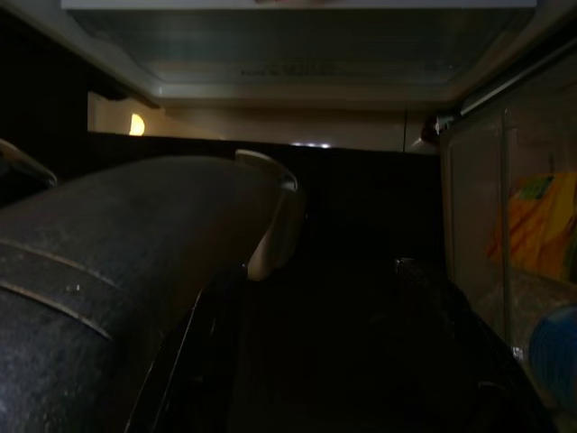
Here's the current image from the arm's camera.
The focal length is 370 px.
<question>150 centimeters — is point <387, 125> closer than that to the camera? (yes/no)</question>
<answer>yes</answer>
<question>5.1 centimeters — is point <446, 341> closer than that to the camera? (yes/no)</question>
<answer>no</answer>
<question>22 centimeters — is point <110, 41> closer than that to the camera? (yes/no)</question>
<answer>no</answer>
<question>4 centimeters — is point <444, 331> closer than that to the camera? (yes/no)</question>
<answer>no</answer>
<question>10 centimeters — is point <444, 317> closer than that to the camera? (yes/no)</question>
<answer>yes</answer>
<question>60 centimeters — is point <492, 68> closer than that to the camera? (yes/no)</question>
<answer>yes</answer>
